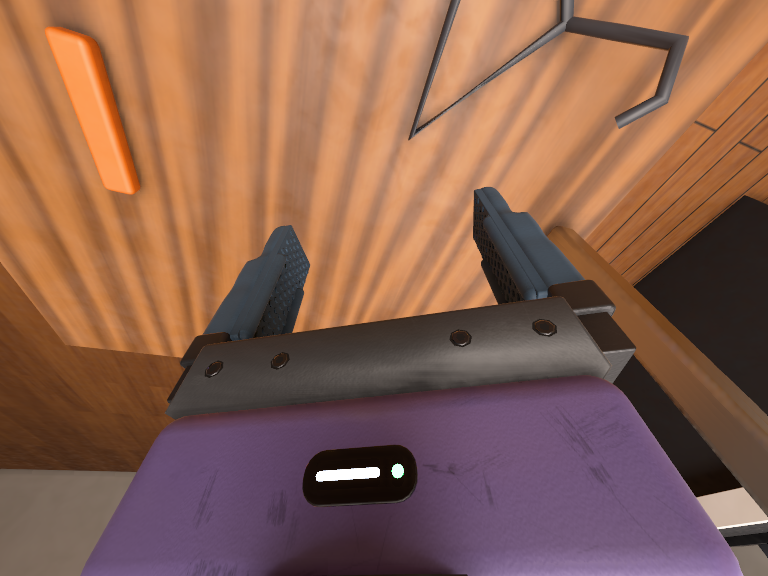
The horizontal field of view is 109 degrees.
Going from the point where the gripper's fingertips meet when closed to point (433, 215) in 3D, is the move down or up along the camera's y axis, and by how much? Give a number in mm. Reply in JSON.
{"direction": "up", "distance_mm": 66}

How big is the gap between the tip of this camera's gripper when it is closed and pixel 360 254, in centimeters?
25.8

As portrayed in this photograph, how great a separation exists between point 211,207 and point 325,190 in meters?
0.146

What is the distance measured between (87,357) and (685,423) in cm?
354.0

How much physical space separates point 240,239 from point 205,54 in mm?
198

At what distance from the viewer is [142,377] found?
209.1cm

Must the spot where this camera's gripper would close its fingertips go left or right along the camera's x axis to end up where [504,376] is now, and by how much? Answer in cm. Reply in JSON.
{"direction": "right", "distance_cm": 2.3}

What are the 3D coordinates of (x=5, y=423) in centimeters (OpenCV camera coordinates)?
(-344.1, 123.2, 250.3)

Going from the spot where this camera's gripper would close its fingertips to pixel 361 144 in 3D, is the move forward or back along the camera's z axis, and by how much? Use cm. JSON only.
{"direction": "forward", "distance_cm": 15.4}

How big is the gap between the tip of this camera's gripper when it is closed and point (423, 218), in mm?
235

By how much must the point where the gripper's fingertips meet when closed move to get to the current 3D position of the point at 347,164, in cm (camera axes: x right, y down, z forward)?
(-4.2, -11.2, 16.8)

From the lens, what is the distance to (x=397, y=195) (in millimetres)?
347

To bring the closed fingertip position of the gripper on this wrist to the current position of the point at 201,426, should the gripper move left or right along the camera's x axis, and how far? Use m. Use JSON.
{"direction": "left", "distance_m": 0.038}

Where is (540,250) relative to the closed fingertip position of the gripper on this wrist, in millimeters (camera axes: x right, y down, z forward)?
(52, 19, -59)

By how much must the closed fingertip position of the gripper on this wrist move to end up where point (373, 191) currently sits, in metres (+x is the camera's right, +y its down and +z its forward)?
(-0.013, -0.088, 0.191)

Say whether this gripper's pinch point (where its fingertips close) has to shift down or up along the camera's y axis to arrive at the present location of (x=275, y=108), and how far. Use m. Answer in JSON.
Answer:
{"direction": "up", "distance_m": 0.150}

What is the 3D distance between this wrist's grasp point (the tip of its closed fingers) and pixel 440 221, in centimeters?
24.4

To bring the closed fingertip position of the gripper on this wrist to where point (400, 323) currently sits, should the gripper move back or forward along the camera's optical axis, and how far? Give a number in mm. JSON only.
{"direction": "back", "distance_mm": 82}

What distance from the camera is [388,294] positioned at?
46.5cm

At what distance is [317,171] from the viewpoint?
1.057ft
